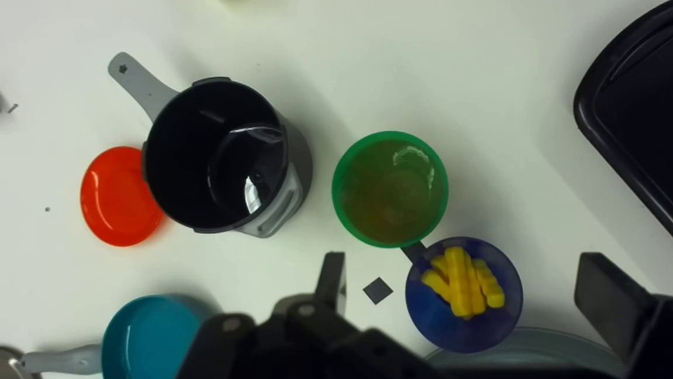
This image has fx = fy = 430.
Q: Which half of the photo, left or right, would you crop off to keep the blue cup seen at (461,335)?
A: left
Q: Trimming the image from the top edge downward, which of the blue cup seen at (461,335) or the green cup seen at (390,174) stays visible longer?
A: the blue cup
